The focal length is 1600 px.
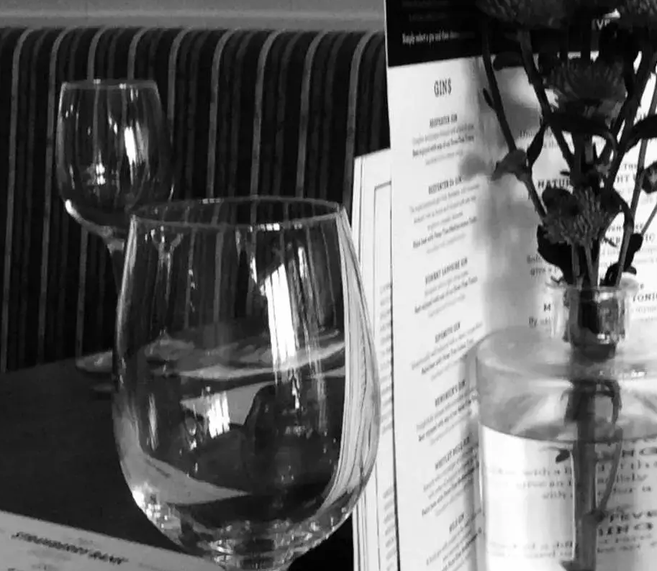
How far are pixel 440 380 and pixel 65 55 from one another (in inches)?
72.8

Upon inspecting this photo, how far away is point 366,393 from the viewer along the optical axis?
0.53 m

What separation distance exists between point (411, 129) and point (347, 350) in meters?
0.16

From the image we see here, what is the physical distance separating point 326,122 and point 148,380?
1625mm

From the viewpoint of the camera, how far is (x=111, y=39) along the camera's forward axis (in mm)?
2391

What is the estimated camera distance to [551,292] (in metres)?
0.70

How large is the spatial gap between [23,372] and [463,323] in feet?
2.34

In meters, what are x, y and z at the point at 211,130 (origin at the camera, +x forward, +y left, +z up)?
(2.26, 0.16, 0.22)

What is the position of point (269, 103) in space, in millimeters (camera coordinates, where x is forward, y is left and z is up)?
(2188, 80, 246)

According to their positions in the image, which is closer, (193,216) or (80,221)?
(193,216)

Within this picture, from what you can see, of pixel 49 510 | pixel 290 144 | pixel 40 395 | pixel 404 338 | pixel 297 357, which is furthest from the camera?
pixel 290 144

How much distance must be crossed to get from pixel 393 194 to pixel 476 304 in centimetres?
10

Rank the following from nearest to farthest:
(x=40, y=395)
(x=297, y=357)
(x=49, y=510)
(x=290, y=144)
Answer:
(x=297, y=357)
(x=49, y=510)
(x=40, y=395)
(x=290, y=144)

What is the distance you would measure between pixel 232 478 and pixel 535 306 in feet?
0.89

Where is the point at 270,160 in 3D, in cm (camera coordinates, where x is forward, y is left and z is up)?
(219, 8, 17)

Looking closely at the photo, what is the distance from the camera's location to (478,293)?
716 mm

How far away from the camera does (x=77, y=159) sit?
1.40 metres

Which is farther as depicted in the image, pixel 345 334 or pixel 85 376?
pixel 85 376

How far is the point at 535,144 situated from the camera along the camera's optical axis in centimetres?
71

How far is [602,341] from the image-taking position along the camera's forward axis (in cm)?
67

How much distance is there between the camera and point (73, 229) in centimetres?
241

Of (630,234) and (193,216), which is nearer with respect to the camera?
(193,216)

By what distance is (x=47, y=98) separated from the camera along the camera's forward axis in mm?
2471
